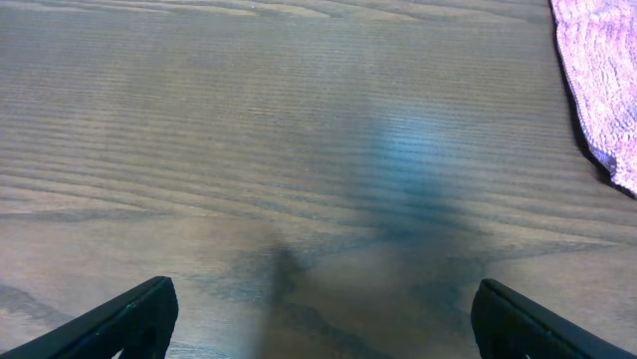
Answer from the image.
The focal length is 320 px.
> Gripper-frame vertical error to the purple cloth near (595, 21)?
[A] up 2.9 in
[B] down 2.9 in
A
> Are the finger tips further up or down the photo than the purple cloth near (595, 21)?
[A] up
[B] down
B
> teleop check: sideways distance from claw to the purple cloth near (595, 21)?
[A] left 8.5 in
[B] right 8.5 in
B
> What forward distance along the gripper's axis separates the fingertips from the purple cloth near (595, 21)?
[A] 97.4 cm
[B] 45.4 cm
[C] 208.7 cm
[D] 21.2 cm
D
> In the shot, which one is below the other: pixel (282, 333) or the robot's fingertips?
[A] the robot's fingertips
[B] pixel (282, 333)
B
